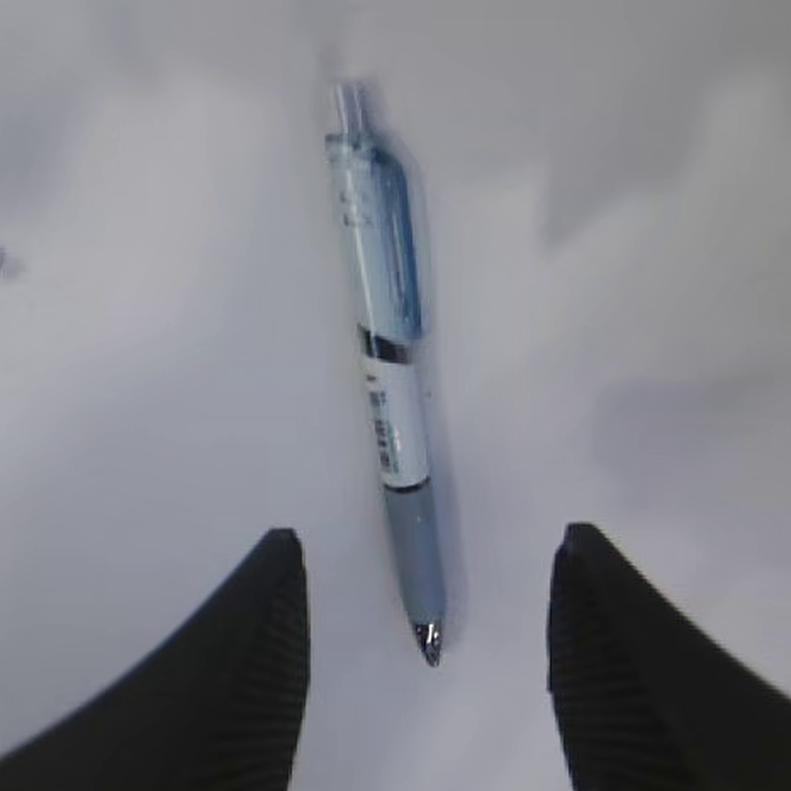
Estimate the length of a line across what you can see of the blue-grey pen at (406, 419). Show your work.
Actual size ≈ 14.2 cm
Edges: (353, 83), (442, 639)
Size in pixels = √((442 − 353)² + (639 − 83)²) = 563 px
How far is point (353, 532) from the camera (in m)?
0.215
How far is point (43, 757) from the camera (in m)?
0.067
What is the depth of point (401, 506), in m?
0.205
